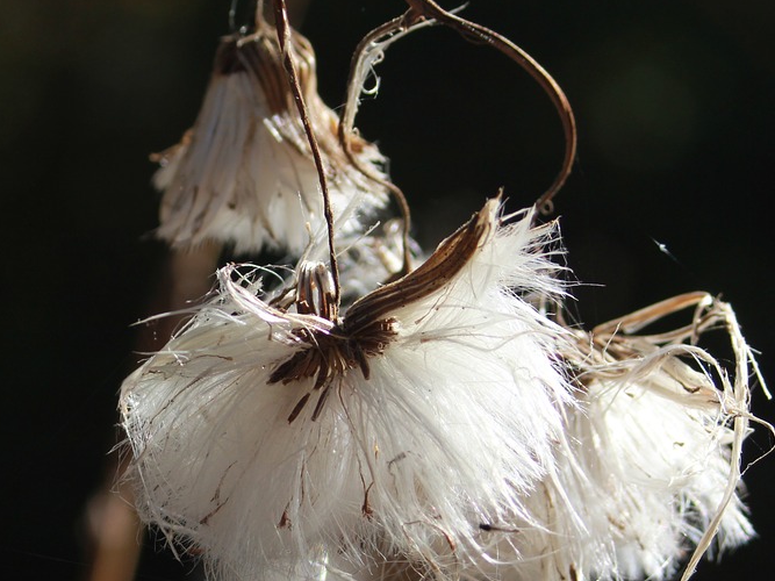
- the white fluffy seed head at [357, 423] end-to-end length: 1.0 inches.
- the white fluffy seed head at [357, 423] distance from viewpoint: 3.3 inches.
